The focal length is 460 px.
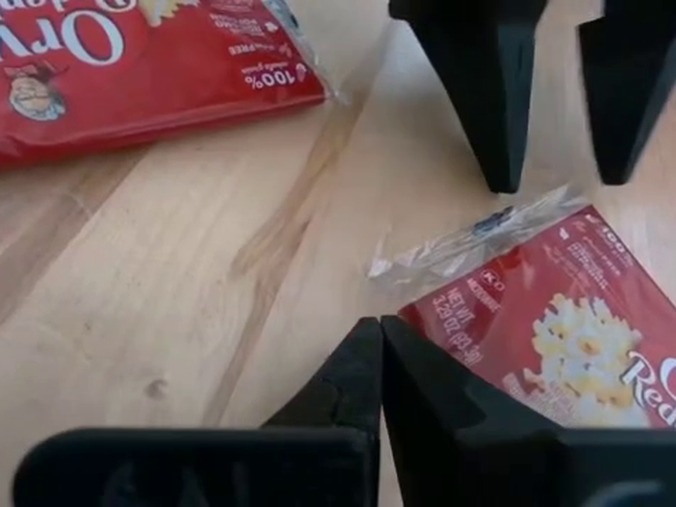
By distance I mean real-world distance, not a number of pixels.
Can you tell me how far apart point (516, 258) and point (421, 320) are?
1.60 inches

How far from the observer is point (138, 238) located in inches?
4.13

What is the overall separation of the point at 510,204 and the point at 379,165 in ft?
0.18

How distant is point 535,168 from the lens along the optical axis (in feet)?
0.62

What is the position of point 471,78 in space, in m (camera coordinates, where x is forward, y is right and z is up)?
(0.154, 0.045, 0.059)

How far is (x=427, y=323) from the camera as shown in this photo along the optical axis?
0.393 ft

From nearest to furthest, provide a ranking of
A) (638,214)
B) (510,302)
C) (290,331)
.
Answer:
(290,331) → (510,302) → (638,214)

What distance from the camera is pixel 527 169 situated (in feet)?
0.61

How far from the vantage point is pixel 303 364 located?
0.11 metres

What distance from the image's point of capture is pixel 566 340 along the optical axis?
0.423 ft

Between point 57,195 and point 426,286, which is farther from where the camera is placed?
point 426,286

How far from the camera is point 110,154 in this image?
11.2 cm

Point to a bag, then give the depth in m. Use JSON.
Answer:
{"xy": [421, 304], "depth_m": 0.122}

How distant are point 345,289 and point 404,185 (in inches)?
1.89

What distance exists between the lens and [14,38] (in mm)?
103

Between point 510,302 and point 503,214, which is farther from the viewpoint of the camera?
point 503,214

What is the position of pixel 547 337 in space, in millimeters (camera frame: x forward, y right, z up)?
(128, 58, -23)

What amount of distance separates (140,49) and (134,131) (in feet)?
0.08
